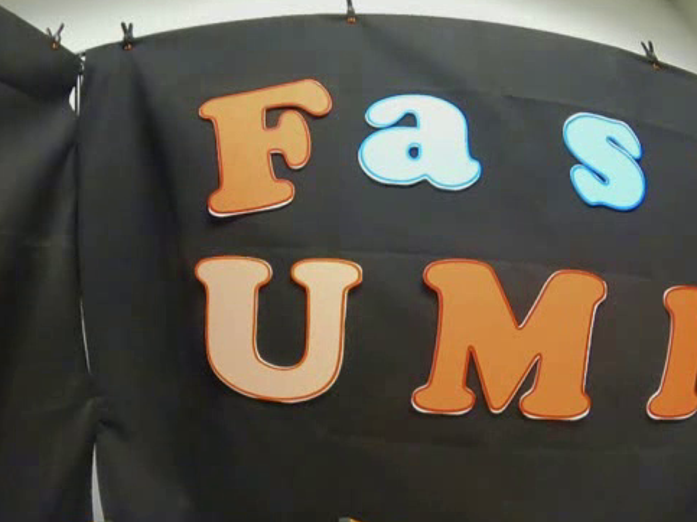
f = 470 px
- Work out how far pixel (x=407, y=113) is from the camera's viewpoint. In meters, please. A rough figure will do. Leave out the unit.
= 0.91
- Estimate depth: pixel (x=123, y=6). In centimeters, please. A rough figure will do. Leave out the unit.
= 103
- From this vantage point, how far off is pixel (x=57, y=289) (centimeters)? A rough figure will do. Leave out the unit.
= 84
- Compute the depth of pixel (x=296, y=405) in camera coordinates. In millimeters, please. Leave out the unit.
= 866
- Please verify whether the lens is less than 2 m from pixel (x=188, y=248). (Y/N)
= Y.
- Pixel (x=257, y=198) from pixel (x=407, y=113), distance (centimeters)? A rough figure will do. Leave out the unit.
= 37
